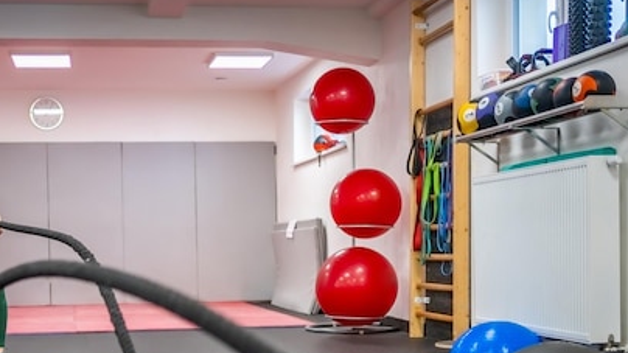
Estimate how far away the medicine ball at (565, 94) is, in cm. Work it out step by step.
Edge pixels: (565, 78), (561, 106)
Physical size ≈ 13.0 cm
Apparent size = √((565 − 561)² + (106 − 78)²) = 28 px
Focal length ≈ 870 px
Distance from the camera = focal length × physical size / apparent size = 870 × 13.0 / 28 = 403.9 cm
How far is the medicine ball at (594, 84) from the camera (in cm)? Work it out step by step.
Edge pixels: (572, 90), (615, 82)
Physical size ≈ 19.3 cm
Apparent size = √((615 − 572)² + (90 − 82)²) = 44 px
Distance from the camera = focal length × physical size / apparent size = 870 × 19.3 / 44 = 381.6 cm
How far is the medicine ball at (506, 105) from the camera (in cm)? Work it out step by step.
Edge pixels: (505, 91), (504, 123)
Physical size ≈ 16.0 cm
Apparent size = √((505 − 504)² + (123 − 91)²) = 32 px
Distance from the camera = focal length × physical size / apparent size = 870 × 16.0 / 32 = 435.0 cm
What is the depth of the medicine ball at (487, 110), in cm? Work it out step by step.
Edge pixels: (490, 93), (484, 128)
Physical size ≈ 19.0 cm
Apparent size = √((490 − 484)² + (128 − 93)²) = 36 px
Distance from the camera = focal length × physical size / apparent size = 870 × 19.0 / 36 = 459.2 cm
